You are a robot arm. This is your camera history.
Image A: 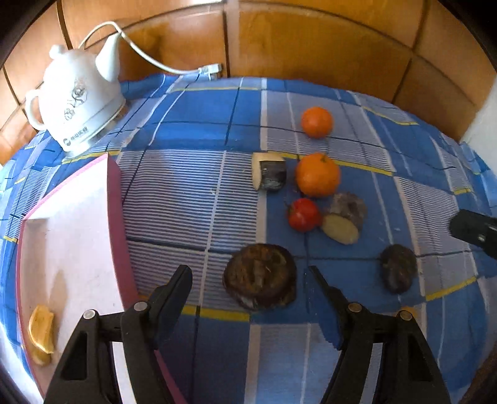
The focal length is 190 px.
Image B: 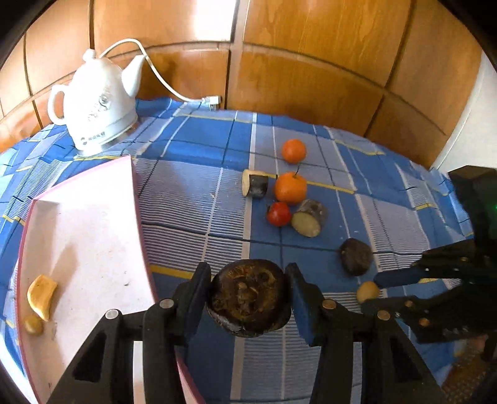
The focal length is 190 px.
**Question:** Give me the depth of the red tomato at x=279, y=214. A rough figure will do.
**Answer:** Around 0.20 meters.

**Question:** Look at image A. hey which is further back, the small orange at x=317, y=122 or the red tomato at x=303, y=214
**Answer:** Probably the small orange.

